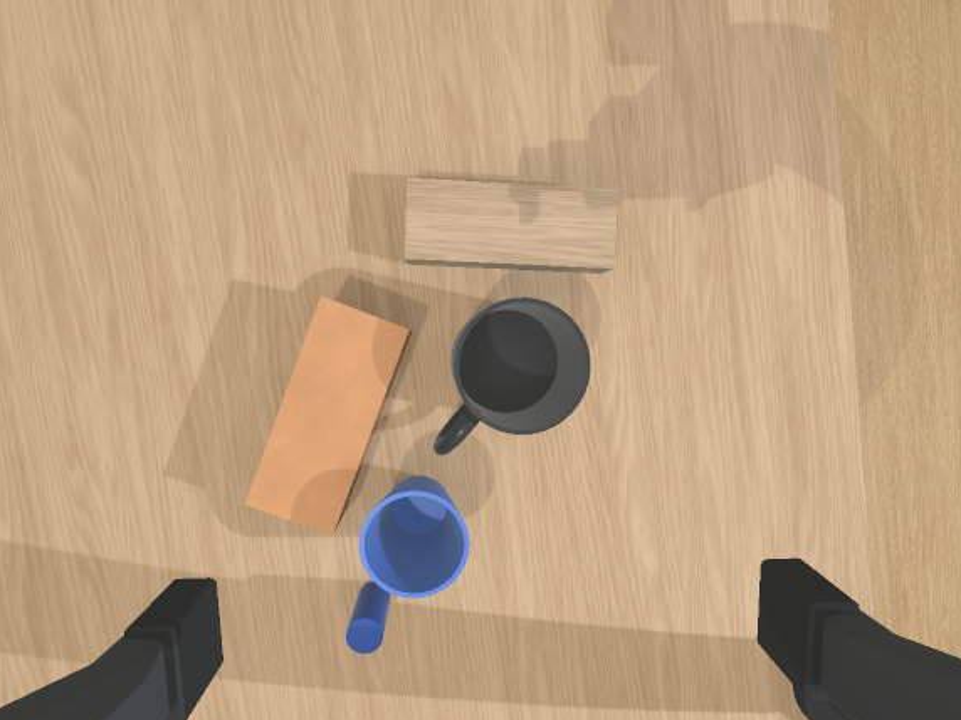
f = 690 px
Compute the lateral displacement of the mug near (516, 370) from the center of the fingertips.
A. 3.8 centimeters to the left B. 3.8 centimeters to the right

B.

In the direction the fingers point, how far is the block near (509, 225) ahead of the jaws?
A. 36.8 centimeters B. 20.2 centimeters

A.

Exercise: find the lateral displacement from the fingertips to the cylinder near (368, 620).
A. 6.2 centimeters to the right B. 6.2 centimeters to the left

B.

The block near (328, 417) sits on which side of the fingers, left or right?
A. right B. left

B.

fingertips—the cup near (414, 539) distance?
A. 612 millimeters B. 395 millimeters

B.

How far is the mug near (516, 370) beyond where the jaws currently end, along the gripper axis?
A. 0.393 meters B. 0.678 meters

A.

